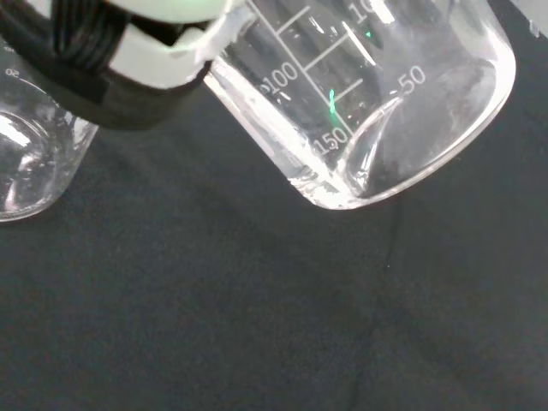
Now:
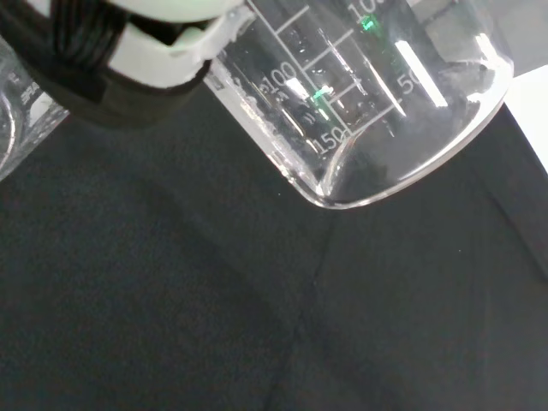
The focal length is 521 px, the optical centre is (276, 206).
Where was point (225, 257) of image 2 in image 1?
[288, 249]
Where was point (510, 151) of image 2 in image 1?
out of view
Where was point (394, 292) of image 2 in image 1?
[481, 269]
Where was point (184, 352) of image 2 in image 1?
[258, 345]
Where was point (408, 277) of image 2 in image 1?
[495, 252]
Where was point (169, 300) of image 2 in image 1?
[235, 295]
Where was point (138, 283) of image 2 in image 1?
[202, 282]
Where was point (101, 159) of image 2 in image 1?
[151, 170]
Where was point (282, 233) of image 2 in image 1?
[344, 220]
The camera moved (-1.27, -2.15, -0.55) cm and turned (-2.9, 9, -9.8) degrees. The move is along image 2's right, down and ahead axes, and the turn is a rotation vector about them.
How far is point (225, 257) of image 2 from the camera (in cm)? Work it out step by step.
Same point in image 1: (288, 249)
Lens distortion: small
With the camera's turn undone = (288, 249) rotated by (2.9, -9, 9.8) degrees = (201, 217)
Disparity in y = 217 − 257 = -40 px
Pixels from centre = 217 − 206 = 11 px
Depth = (focal length × move down − pixels from centre × move ahead) / disparity = (521 × (-2.15) − 11 × (-0.55)) / (-40) = (-1120.15 − (-6.05)) / (-40) = -1114.1 / (-40) = 27.9 cm
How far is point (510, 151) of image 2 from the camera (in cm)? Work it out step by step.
Same point in image 1: out of view, so can't triangulate
Depth by eye ≈ 67.6 cm
